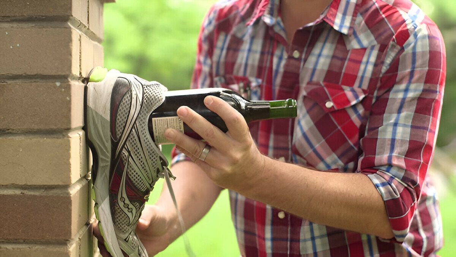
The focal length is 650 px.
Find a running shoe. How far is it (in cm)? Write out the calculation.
Location: (122, 154)
Edges: (118, 71), (124, 255)
Size in the image = √((124 − 118)² + (255 − 71)²) = 184 px
Physical size ≈ 26.3 cm
Distance from the camera = focal length × physical size ÷ size in the image = 650 × 26.3 ÷ 184 = 92.9 cm
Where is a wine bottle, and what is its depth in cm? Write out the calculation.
Location: (198, 105)
Edges: (83, 81), (296, 112)
Size in the image = √((296 − 83)² + (112 − 81)²) = 215 px
Physical size ≈ 30.8 cm
Distance from the camera = focal length × physical size ÷ size in the image = 650 × 30.8 ÷ 215 = 93.1 cm
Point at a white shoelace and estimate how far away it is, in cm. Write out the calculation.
Location: (179, 216)
Edges: (166, 168), (191, 256)
Size in the image = √((191 − 166)² + (256 − 168)²) = 91 px
Physical size ≈ 14.5 cm
Distance from the camera = focal length × physical size ÷ size in the image = 650 × 14.5 ÷ 91 = 103.6 cm
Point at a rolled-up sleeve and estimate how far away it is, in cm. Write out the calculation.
Location: (405, 122)
Edges: (392, 239), (420, 25)
Size in the image = √((420 − 392)² + (239 − 25)²) = 216 px
Physical size ≈ 36.4 cm
Distance from the camera = focal length × physical size ÷ size in the image = 650 × 36.4 ÷ 216 = 109.5 cm
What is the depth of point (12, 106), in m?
0.863
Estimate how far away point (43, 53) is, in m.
0.861
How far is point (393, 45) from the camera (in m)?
1.124
